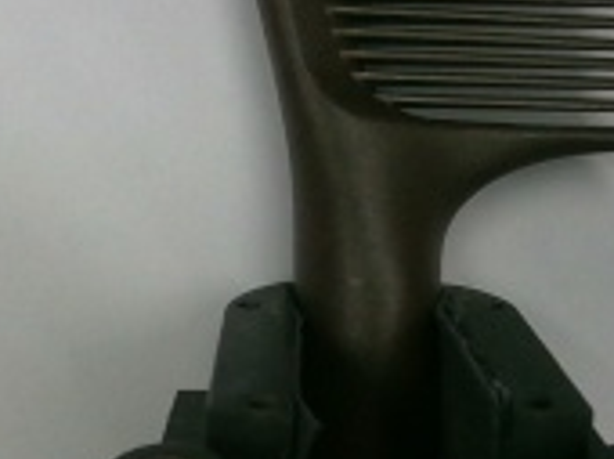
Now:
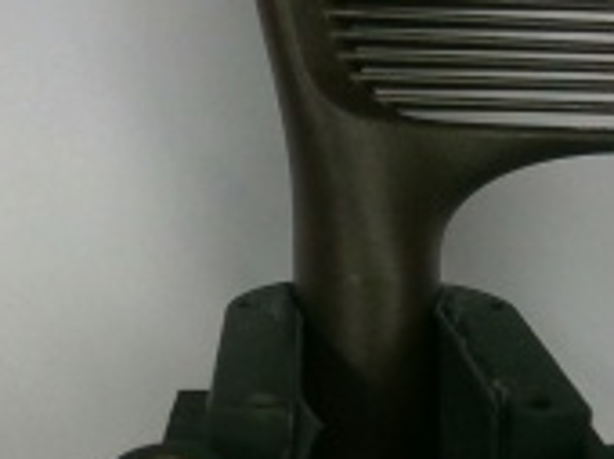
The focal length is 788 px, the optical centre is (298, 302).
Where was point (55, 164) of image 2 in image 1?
[49, 44]
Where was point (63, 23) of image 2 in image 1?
out of view
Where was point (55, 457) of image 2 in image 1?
[36, 419]
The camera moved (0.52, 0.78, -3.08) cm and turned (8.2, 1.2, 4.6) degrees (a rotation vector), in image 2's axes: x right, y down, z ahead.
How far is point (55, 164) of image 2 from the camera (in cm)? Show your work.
Same point in image 1: (49, 44)
Lens distortion: small
Corrected for the turn = (49, 44) rotated by (-8.2, -1.2, -4.6) degrees = (24, 183)
Shift in x = 24 − 55 = -31 px
Pixels from centre = 24 − 298 = -274 px
Depth = (focal length × move right − pixels from centre × move ahead) ÷ shift = (788 × 0.52 − (-274) × (-3.08)) ÷ (-31) = (409.76 − 843.92) ÷ (-31) = -434.16 ÷ (-31) = 14.0 cm
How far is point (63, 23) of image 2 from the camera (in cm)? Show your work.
Same point in image 1: out of view, so can't triangulate
Estimated depth ≈ 13.7 cm
